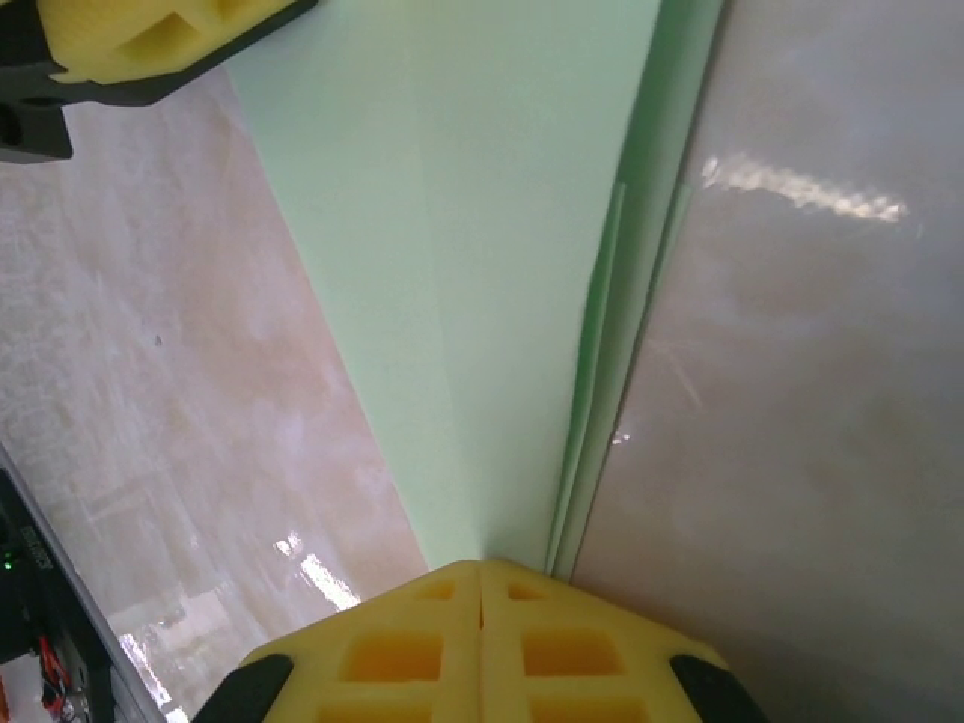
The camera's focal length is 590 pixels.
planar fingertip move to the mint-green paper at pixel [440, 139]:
Left by 0.007 meters, then up by 0.065 meters
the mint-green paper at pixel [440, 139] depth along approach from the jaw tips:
0.021 meters
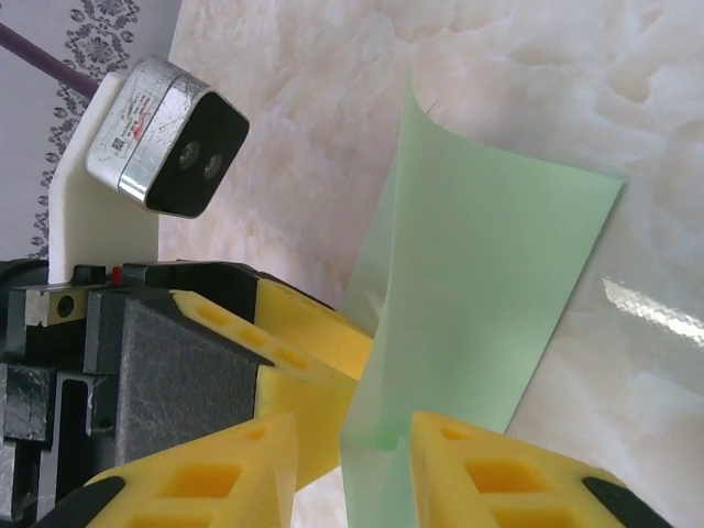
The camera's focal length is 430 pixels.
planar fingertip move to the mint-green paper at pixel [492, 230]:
Right by 0.047 meters, then up by 0.020 meters
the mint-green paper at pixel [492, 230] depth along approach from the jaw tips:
0.069 meters
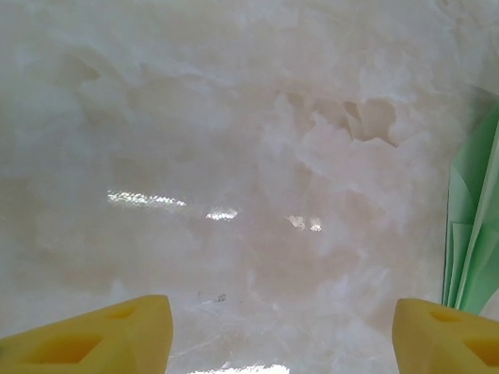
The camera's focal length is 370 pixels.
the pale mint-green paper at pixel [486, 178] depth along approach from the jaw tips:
0.155 meters
